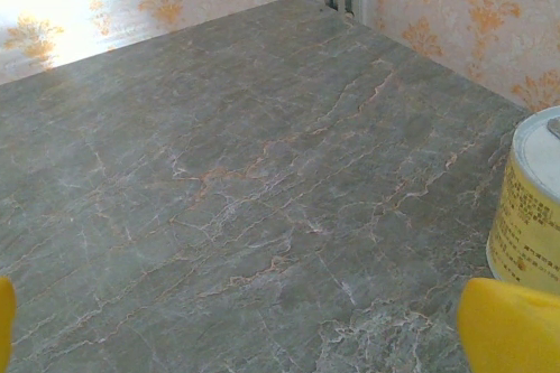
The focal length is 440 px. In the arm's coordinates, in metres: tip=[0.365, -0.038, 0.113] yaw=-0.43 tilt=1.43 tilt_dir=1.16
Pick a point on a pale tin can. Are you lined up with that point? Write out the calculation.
Pale tin can: at (545, 194)
Spot straight below the gripper: below the picture
Gap right in the picture ≈ 0.102 m
Gap up in the picture ≈ 0.057 m
Picture right, in the arm's axes = (cos(yaw), sin(yaw)) = (cos(-0.43), sin(-0.43)) = (0.909, -0.417)
Picture up, in the arm's axes = (-sin(yaw), cos(yaw)) = (0.417, 0.909)
Move = gap right · picture right + gap up · picture up = 0.102 · (0.909, -0.417) + 0.057 · (0.417, 0.909) = (0.116, 0.009) m
Goal = tip + move = (0.365, -0.038) + (0.116, 0.009) = (0.481, -0.029) m
Length of the move = √(0.116² + 0.009²) = 0.116 m
Lined up (within 0.02 m)? 0.116 ≥ 0.02, so no
